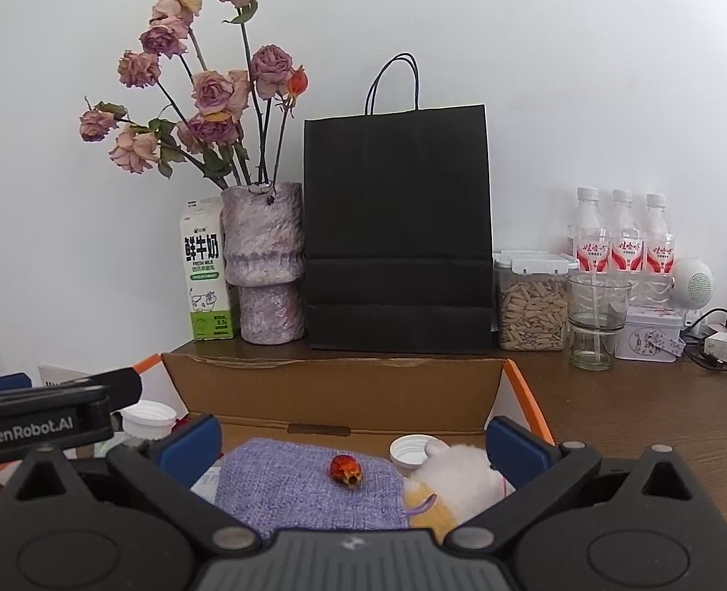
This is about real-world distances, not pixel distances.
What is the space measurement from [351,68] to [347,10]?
11.8 cm

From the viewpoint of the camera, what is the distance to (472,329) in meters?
0.524

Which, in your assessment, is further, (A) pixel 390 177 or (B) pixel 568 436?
(A) pixel 390 177

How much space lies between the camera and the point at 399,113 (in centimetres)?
50.7

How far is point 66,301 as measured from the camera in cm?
86.4

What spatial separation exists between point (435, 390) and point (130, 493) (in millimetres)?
287

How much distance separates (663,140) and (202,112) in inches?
27.19

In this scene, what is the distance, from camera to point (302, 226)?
603 millimetres

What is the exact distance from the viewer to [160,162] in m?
0.519

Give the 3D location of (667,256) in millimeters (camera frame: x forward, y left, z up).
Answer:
(493, -463, 68)

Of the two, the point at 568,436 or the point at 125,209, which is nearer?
the point at 568,436

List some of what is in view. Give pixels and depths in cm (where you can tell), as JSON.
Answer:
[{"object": "box", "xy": [332, 381], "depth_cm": 34.3}, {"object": "purple knit cloth", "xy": [299, 480], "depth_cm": 17.4}, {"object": "small red bud", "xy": [345, 469], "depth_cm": 18.3}, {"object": "plush toy", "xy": [457, 477], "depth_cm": 20.1}, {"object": "white cap", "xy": [411, 449], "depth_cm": 28.9}, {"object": "glass", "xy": [595, 319]}]

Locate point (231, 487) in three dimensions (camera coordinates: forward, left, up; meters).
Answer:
(0.171, 0.063, -0.091)

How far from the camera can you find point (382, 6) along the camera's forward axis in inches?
21.88

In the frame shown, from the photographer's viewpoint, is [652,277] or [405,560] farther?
[652,277]

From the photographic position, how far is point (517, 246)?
597mm

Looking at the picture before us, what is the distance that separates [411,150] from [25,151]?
1.092 meters

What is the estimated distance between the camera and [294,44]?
60.3cm
